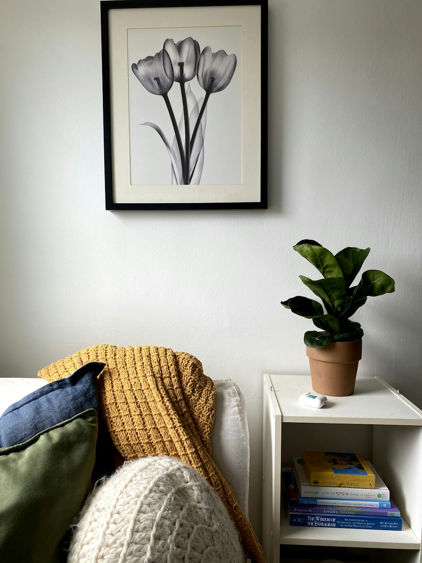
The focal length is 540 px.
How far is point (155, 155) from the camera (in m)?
1.346
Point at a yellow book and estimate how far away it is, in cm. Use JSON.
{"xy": [337, 469], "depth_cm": 117.5}
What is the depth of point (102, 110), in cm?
135.2
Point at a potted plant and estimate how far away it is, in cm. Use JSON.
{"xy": [336, 314], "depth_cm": 119.9}
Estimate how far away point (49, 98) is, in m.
1.363
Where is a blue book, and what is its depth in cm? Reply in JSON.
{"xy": [346, 521], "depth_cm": 112.5}
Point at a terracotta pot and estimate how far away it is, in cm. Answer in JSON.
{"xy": [335, 368], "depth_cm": 118.7}
